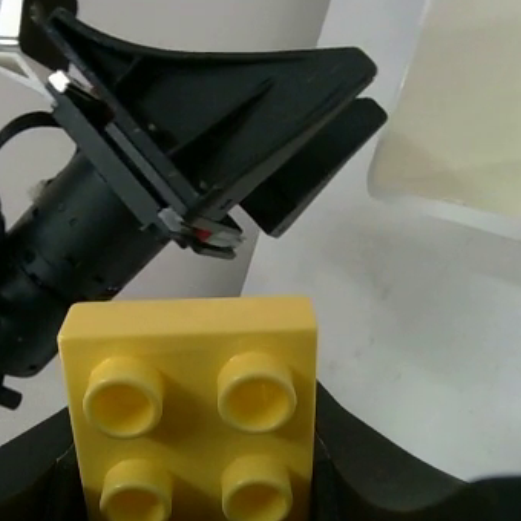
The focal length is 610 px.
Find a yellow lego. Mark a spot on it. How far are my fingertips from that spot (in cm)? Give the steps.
Where the fingertips would meet: pixel (211, 367), depth ≈ 14.9 cm
Yellow lego: pixel (193, 391), depth ≈ 7.7 cm
Forward = object depth - fingertip depth = 7.7 - 14.9 = -7.2 cm
Right of the fingertips ≈ 0.0 cm
Down from the fingertips ≈ -0.6 cm
Straight-line distance = √(forward² + right² + down²) = √((-7.2)² + 0.0² + (-0.6)²) = 7.2 cm
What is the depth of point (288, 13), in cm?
70.3
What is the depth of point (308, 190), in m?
0.28
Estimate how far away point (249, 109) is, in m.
0.21
